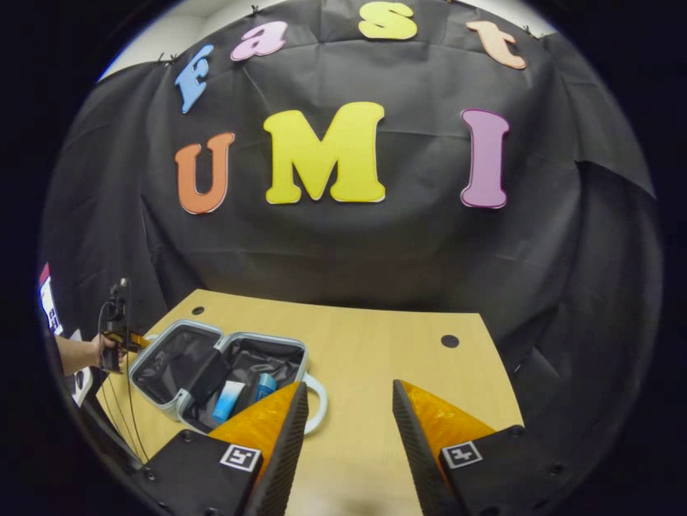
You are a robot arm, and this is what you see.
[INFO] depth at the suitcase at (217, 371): 50.2 cm
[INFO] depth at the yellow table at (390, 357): 63.5 cm
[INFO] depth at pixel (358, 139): 73.2 cm
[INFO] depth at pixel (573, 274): 75.8 cm
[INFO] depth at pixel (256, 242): 89.7 cm
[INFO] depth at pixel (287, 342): 59.7 cm
